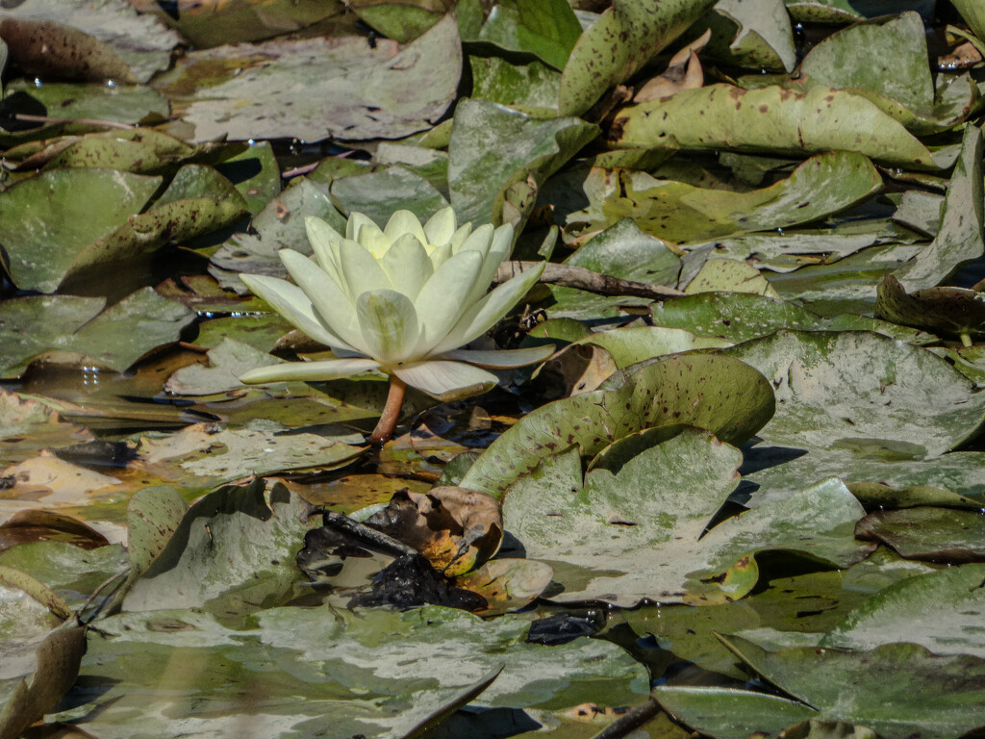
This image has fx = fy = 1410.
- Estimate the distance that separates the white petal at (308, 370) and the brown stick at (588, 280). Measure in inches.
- 6.9in.
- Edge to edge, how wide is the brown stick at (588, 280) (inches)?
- 0.4in.
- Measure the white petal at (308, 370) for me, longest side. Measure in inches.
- 2.5in.
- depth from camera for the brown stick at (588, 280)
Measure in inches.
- 29.2in.
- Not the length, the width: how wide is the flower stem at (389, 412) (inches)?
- 0.3in.
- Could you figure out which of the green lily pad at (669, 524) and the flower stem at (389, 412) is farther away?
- The flower stem.
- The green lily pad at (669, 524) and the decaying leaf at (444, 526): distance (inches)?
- 3.6in.
